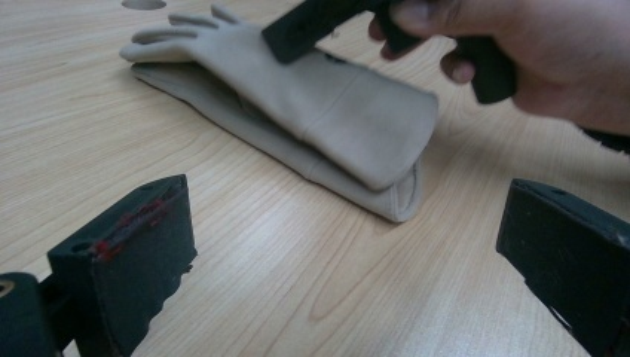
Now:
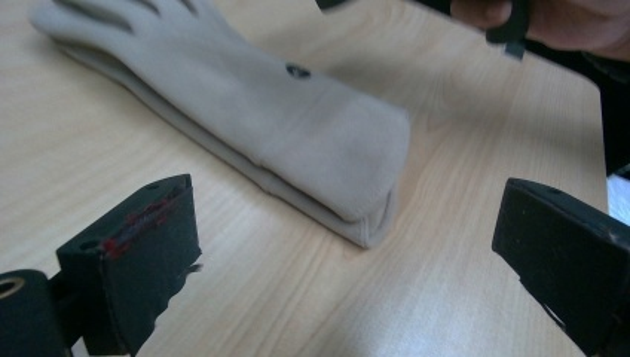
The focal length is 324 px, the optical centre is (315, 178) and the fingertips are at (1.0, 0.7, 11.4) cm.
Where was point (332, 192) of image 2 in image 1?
[363, 162]
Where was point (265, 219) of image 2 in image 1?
[305, 202]
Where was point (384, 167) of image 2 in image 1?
[409, 141]
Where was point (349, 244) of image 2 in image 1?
[381, 221]
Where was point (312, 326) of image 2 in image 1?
[348, 285]
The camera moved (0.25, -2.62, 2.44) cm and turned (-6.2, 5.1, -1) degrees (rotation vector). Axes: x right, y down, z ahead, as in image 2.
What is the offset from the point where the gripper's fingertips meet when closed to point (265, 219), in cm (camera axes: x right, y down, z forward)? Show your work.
In image 1: (305, 202)
Lens distortion: small
Without the rotation = (305, 202) rotated by (6.2, -5.1, 1) degrees = (276, 166)
Parallax in y = 166 - 219 = -53 px
Pixels from centre = 166 - 178 = -12 px
Depth = (focal length * move down - pixels from centre * move ahead) / parallax = (324 * (-2.62) - (-12) * 2.44) / (-53) = (-848.88 - (-29.28)) / (-53) = -819.6 / (-53) = 15.5 cm
Right of the camera = (x - centre x) * depth / focal length = (265 - 315) * 15.5 / 324 = -2.4 cm
Down from the camera = (y - centre y) * depth / focal length = (219 - 178) * 15.5 / 324 = 2.0 cm
Offset = (right, down, depth) - fingertips = (-2.4, 2.0, 15.5) - (1.0, 0.7, 11.4) = (-3.4, 1.3, 4.1) cm
Would closing now pinch that exact spot? no
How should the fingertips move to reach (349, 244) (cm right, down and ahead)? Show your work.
In image 1: (381, 221)
Lens distortion: small
Without the rotation = (381, 221) rotated by (6.2, -5.1, 1) degrees = (351, 186)
Parallax in y = 186 - 244 = -58 px
Pixels from centre = 186 - 178 = 8 px
Depth = (focal length * move down - pixels from centre * move ahead) / parallax = (324 * (-2.62) - 8 * 2.44) / (-58) = (-848.88 - 19.52) / (-58) = -868.4 / (-58) = 15.0 cm
Right of the camera = (x - centre x) * depth / focal length = (349 - 315) * 15.0 / 324 = 1.6 cm
Down from the camera = (y - centre y) * depth / focal length = (244 - 178) * 15.0 / 324 = 3.1 cm
Offset = (right, down, depth) - fingertips = (1.6, 3.1, 15.0) - (1.0, 0.7, 11.4) = (0.6, 2.4, 3.6) cm
Would closing now pinch that exact spot? no
